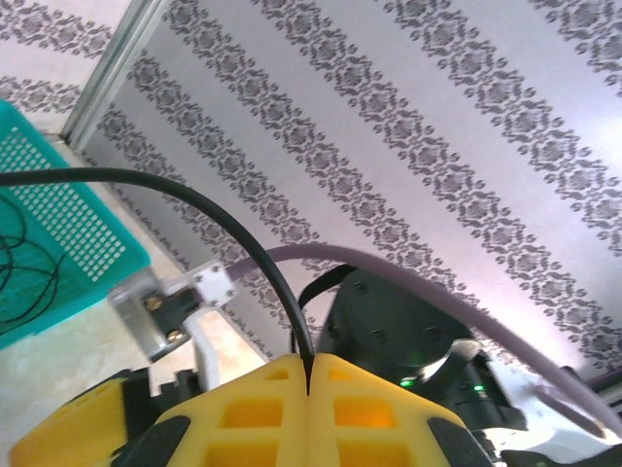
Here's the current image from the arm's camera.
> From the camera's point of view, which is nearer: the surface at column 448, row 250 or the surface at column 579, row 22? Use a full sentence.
Looking at the surface at column 448, row 250 and the surface at column 579, row 22, what sits nearer the lens is the surface at column 579, row 22.
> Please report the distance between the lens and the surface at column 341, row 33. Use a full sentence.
The surface at column 341, row 33 sits 608 millimetres from the camera.
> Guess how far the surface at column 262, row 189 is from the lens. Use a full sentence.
From where the picture was taken, the surface at column 262, row 189 is about 727 millimetres away.
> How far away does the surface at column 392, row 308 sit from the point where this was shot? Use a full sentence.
The surface at column 392, row 308 sits 177 millimetres from the camera.
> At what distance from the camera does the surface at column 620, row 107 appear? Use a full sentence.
From the viewpoint of this photo, the surface at column 620, row 107 is 526 millimetres away.
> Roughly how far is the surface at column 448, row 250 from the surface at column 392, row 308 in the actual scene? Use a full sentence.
As the crow flies, the surface at column 448, row 250 to the surface at column 392, row 308 is 519 millimetres.
